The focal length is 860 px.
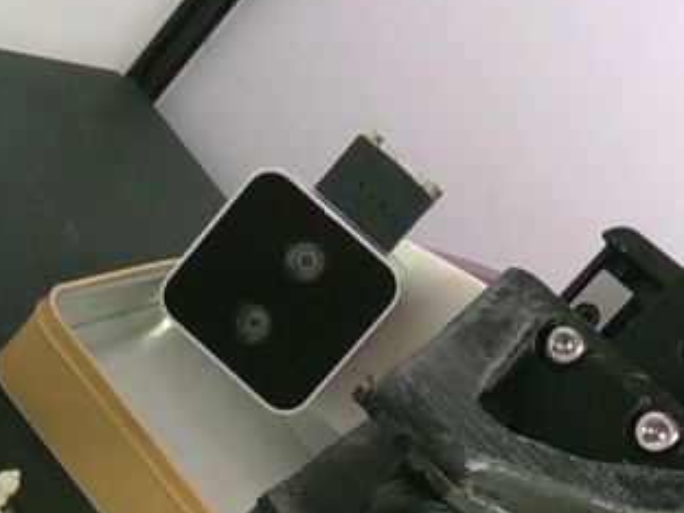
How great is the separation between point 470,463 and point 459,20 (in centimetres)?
70.1

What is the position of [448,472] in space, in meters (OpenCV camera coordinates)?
(0.011, 0.023, 0.088)

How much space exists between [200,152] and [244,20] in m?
0.133

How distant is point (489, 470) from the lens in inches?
3.55

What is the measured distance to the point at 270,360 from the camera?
18.4cm

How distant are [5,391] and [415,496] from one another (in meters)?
0.404

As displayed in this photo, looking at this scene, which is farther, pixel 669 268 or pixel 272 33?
pixel 272 33

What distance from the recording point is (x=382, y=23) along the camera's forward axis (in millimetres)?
778

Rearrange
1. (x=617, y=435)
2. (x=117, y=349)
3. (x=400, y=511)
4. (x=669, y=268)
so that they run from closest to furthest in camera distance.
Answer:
1. (x=400, y=511)
2. (x=617, y=435)
3. (x=669, y=268)
4. (x=117, y=349)

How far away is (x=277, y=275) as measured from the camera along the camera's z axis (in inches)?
7.26

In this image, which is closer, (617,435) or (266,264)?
(617,435)

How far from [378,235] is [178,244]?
505mm

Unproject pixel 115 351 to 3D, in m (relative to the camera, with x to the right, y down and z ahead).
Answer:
(-0.139, 0.059, 0.531)

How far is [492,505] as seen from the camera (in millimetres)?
91

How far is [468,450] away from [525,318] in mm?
52

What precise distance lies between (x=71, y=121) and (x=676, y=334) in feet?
2.033

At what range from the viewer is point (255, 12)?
32.86 inches

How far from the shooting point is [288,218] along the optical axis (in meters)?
0.185

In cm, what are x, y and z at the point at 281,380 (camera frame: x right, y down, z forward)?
(-1.3, 2.7, 18.3)

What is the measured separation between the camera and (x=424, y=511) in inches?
3.49

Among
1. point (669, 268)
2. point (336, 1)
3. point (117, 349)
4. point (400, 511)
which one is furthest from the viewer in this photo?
point (336, 1)

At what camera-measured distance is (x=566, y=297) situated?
0.178m
